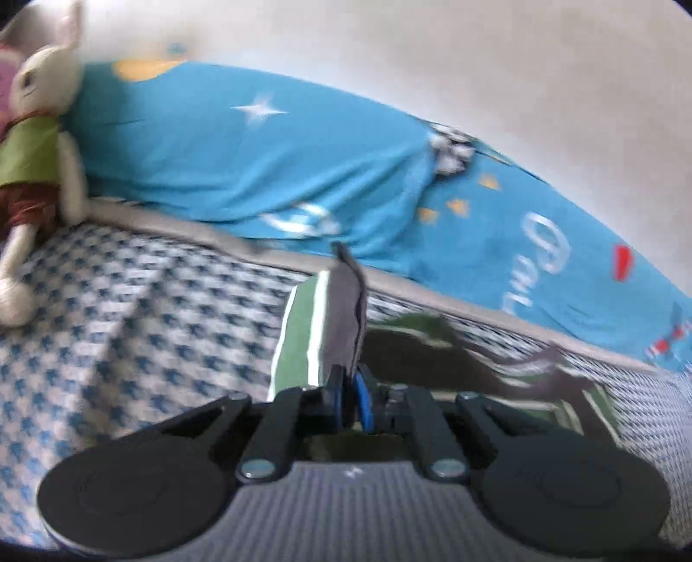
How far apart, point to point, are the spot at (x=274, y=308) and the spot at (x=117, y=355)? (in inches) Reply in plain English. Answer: The estimated distance from the spot at (x=117, y=355) to the spot at (x=274, y=308) is 5.1 in.
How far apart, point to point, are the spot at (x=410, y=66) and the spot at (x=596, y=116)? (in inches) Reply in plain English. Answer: The estimated distance from the spot at (x=596, y=116) to the spot at (x=410, y=66) is 11.1 in.
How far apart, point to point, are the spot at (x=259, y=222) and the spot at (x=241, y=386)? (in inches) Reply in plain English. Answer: The estimated distance from the spot at (x=241, y=386) to the spot at (x=259, y=222) is 7.0 in.
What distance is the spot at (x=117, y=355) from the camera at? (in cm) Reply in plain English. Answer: The distance between the lens and the spot at (x=117, y=355) is 17.3 cm.
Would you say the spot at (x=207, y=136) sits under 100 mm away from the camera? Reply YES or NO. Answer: NO.
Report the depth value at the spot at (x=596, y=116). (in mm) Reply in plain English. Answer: The spot at (x=596, y=116) is at a depth of 307 mm.
